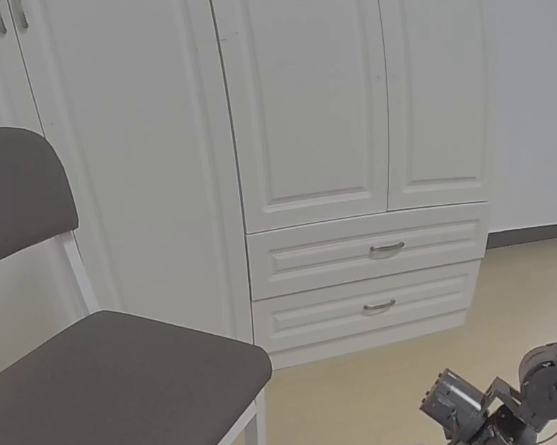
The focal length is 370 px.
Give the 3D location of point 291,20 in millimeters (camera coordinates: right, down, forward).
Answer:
(50, -451, 839)

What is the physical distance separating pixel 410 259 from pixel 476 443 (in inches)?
31.09

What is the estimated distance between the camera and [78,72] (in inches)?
27.47

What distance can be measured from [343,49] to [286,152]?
0.922ft

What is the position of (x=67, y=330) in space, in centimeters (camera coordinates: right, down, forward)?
(-35.2, 17.0, 53.0)

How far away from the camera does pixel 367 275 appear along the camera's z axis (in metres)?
1.075

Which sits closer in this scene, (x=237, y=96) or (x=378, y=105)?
(x=237, y=96)

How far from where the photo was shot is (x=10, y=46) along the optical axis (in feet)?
2.068

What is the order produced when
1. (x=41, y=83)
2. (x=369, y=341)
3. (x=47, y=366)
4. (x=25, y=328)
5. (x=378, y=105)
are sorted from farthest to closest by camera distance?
1. (x=369, y=341)
2. (x=378, y=105)
3. (x=25, y=328)
4. (x=41, y=83)
5. (x=47, y=366)

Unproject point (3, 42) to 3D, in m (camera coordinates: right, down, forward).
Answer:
(-0.514, -0.420, 0.621)

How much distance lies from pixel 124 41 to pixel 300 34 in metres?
0.377

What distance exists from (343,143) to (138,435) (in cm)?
81.6

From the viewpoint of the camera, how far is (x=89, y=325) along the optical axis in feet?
1.787

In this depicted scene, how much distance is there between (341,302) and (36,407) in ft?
2.868

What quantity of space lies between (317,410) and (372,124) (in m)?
0.741

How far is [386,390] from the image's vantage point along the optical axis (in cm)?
99.2

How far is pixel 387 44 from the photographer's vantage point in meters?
0.932

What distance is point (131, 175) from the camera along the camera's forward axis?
787 millimetres

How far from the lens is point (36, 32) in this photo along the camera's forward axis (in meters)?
0.646

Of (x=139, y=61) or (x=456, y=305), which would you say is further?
(x=456, y=305)

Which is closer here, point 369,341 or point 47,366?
point 47,366

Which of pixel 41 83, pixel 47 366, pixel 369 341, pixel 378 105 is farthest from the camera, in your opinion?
pixel 369 341

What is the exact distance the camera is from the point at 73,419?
334mm
